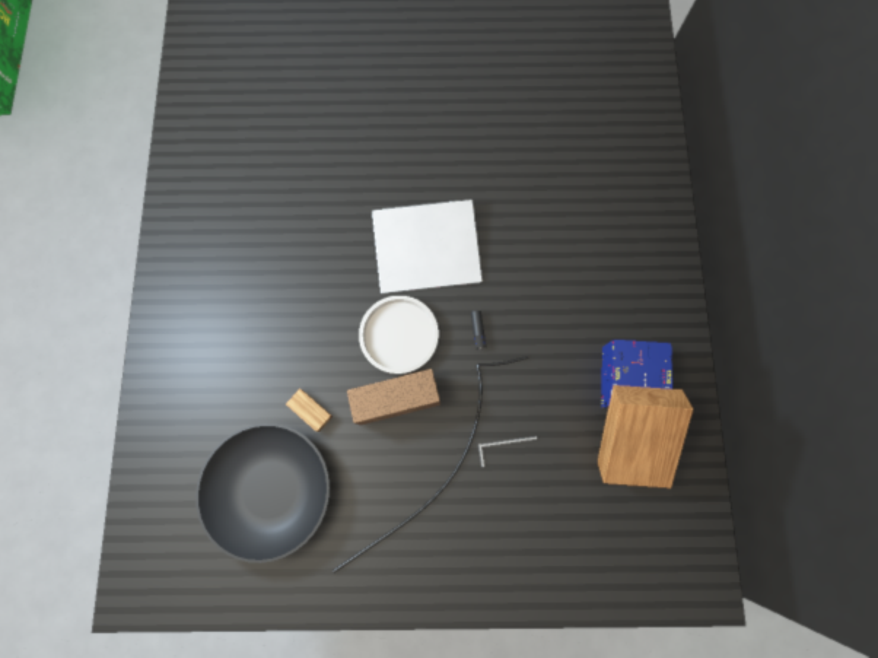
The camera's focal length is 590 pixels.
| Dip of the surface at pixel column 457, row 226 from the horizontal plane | 9 degrees |
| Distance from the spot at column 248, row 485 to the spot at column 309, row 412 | 0.118 metres |
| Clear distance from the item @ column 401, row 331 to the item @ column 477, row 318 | 0.047 metres |
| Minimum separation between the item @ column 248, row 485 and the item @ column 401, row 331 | 0.122 metres |
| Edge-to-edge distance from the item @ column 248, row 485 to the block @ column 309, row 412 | 0.018 metres |
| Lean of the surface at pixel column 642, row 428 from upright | 51 degrees |
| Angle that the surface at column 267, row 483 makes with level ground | 0 degrees |
